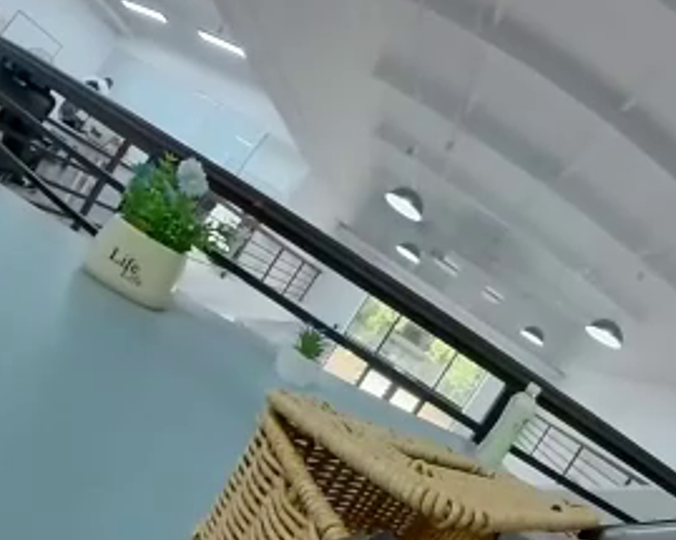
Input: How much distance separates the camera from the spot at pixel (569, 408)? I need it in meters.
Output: about 0.922 m
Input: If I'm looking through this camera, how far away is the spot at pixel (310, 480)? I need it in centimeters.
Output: about 13.5 cm
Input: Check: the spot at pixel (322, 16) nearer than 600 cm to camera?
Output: yes
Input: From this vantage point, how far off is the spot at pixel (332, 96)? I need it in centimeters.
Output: about 456.5 cm
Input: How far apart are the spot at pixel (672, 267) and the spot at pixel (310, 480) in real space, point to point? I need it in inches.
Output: about 197.9 in
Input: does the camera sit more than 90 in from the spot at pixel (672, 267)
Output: yes
